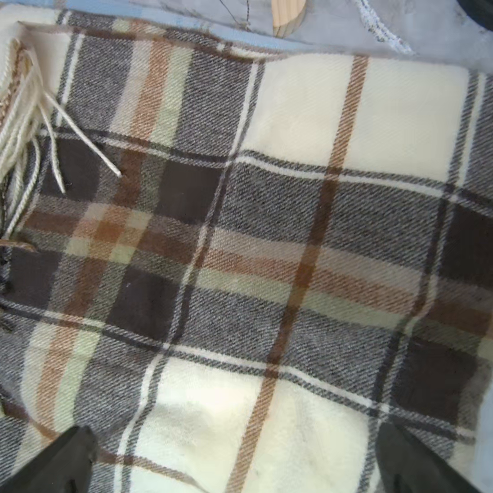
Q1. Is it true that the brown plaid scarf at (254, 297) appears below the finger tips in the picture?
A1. no

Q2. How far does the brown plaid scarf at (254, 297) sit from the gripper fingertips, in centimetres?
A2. 11.0 centimetres

